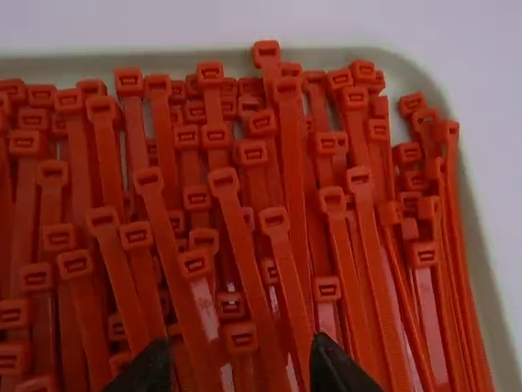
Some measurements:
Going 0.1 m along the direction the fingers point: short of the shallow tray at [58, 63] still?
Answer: No.
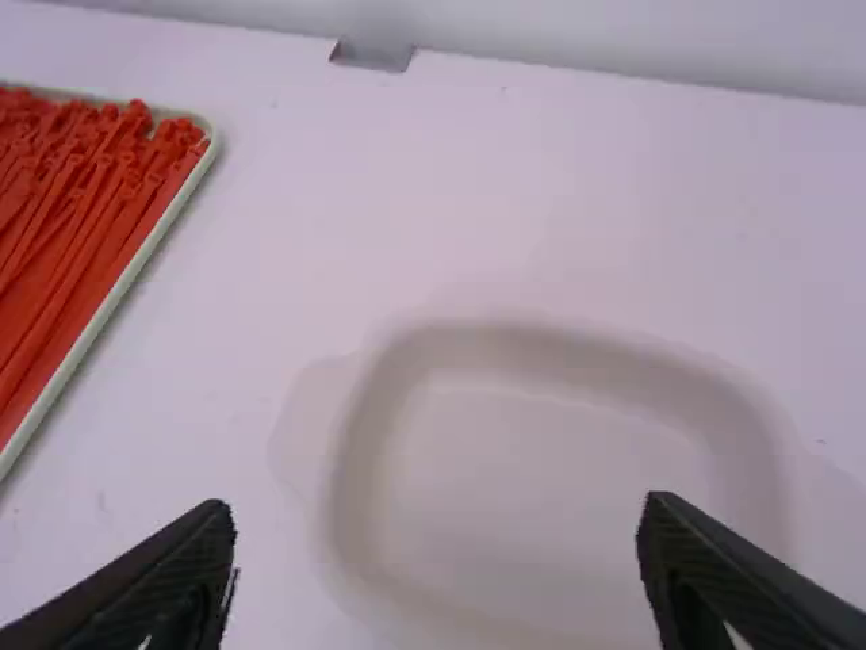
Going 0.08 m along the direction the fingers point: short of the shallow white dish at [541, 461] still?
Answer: Yes.
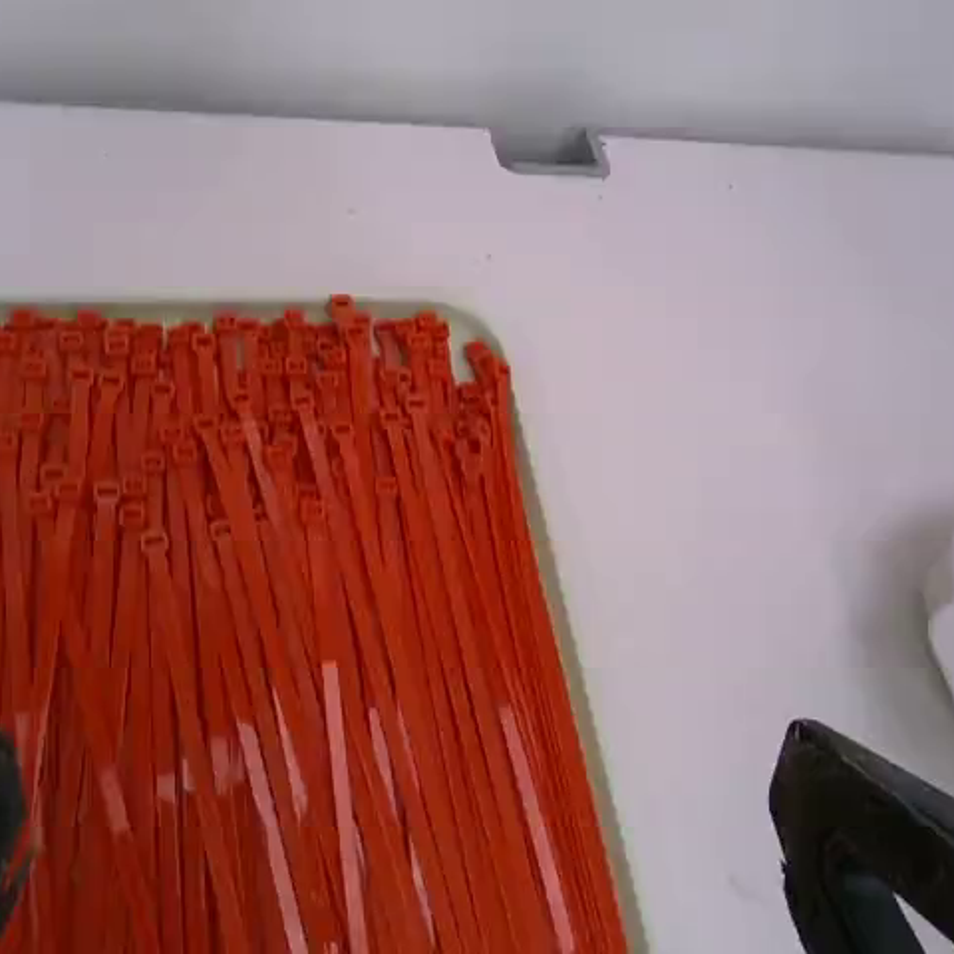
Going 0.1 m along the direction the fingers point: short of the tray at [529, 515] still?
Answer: Yes.
